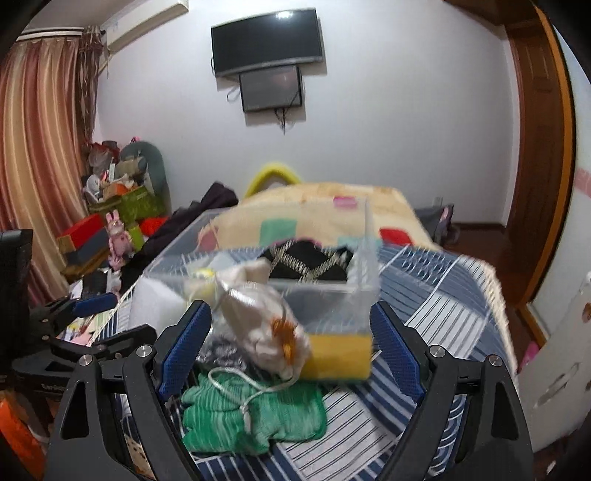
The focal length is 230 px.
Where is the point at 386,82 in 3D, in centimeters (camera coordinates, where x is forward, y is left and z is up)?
(111.6, -64.1, 107.4)

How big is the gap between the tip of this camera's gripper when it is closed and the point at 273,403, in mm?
86

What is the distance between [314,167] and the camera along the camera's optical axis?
1.50 meters

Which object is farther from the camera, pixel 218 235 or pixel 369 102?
pixel 369 102

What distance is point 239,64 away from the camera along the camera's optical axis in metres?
1.11

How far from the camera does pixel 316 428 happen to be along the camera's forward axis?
0.13 m

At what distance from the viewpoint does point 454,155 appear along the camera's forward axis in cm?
128.0

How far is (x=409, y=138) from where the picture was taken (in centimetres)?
129.6

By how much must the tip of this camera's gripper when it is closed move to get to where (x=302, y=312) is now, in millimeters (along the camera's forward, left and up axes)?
(62, -10, -21)

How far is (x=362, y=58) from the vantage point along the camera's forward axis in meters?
1.05

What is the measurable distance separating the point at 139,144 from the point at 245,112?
0.90 metres

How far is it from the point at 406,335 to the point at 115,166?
2.03 meters

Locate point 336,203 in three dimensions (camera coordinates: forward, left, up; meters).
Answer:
(0.292, -0.062, 0.056)

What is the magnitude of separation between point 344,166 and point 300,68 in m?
0.74

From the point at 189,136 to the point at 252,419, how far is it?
5.795 feet

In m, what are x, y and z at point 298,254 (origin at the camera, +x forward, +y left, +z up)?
(0.252, -0.010, -0.009)

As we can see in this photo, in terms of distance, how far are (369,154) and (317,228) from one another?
1336 mm

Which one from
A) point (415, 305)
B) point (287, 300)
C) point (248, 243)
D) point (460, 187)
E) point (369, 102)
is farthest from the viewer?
point (460, 187)

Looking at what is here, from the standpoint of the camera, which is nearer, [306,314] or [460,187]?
[306,314]

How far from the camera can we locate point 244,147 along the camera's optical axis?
147.0 centimetres

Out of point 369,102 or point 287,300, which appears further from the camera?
point 369,102

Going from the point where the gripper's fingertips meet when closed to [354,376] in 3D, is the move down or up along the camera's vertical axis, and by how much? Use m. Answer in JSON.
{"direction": "down", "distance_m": 0.064}

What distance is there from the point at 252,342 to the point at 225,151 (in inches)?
63.30

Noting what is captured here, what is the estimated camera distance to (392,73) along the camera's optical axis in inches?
42.29

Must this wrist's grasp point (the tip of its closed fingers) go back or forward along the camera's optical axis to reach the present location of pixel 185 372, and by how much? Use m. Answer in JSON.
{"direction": "back", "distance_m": 0.053}

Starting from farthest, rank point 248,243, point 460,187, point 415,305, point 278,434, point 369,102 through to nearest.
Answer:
1. point 460,187
2. point 369,102
3. point 248,243
4. point 415,305
5. point 278,434

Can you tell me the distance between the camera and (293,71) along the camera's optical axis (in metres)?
1.11
